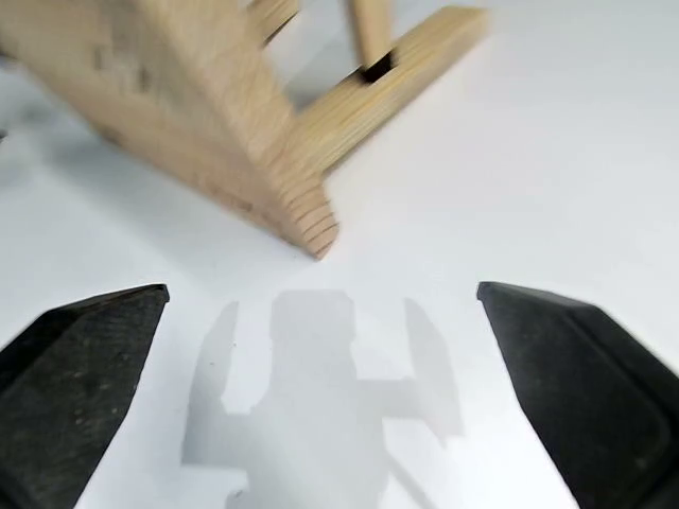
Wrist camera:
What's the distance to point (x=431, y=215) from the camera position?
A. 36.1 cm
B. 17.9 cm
B.

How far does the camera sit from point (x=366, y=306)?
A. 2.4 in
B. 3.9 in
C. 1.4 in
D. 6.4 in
D.

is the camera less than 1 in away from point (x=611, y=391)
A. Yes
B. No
B.

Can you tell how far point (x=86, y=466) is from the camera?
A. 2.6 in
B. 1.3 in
A.

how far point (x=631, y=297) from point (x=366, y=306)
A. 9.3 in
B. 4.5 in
B.

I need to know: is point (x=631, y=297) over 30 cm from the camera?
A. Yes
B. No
B.

